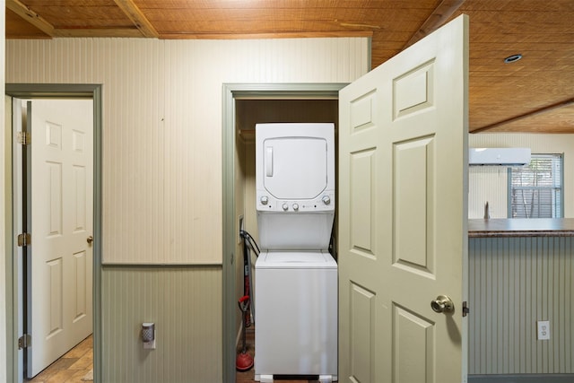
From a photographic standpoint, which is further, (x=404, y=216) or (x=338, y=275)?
(x=338, y=275)

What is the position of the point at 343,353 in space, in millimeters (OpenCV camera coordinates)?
(333, 964, 1700)

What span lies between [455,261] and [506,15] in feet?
5.05

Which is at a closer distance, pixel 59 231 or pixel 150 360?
pixel 150 360

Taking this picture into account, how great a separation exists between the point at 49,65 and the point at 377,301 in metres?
2.36

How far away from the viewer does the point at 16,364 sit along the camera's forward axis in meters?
1.85

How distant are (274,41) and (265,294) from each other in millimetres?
1621

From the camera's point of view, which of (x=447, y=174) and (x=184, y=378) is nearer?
(x=447, y=174)

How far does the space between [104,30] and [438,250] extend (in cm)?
215

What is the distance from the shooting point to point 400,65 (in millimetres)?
1291

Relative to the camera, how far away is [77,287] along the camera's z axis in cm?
243

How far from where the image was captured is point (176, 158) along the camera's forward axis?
178 cm

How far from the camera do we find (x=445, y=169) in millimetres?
1100

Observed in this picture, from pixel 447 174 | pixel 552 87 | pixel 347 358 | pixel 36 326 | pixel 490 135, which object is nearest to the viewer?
pixel 447 174

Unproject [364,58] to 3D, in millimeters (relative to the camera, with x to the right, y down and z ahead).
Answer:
(482, -824, 1778)

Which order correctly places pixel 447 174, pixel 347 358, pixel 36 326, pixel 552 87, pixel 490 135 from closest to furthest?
pixel 447 174 → pixel 347 358 → pixel 36 326 → pixel 552 87 → pixel 490 135

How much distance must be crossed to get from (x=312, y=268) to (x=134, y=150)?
136 cm

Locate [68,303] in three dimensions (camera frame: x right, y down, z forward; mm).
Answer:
(-1774, 911, 2326)

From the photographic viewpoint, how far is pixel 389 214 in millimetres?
1345

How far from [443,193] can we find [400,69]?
593 mm

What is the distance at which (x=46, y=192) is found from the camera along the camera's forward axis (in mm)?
2096

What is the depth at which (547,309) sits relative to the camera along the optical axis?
187 cm

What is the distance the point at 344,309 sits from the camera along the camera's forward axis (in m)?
1.69
